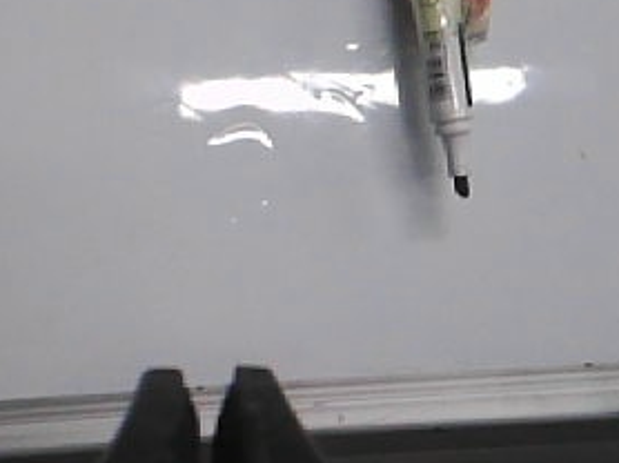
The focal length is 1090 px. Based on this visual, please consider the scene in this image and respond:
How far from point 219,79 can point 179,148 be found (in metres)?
0.027

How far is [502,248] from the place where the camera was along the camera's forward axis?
15.54 inches

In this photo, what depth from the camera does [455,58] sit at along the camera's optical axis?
0.361 metres

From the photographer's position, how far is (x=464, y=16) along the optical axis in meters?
0.363

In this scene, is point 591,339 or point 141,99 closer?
point 141,99

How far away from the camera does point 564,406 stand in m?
0.398

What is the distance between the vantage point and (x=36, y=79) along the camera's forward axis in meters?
0.362

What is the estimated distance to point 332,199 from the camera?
1.255ft

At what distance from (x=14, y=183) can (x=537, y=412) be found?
0.643 feet

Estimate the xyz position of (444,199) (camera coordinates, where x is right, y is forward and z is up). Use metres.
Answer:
(0.047, 0.390, 0.012)

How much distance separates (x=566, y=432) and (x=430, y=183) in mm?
102

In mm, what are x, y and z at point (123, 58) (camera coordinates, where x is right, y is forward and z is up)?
(-63, 366, 59)

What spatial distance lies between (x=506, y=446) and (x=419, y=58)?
14.3 centimetres

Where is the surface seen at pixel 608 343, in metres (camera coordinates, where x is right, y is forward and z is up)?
(0.104, 0.404, -0.039)

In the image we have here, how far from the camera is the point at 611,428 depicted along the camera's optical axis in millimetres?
410

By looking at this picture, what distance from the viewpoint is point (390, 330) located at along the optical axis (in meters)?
0.391

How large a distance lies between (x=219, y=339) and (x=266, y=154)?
6.5 centimetres

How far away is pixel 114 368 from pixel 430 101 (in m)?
0.139

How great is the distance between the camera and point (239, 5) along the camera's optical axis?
37.2 cm
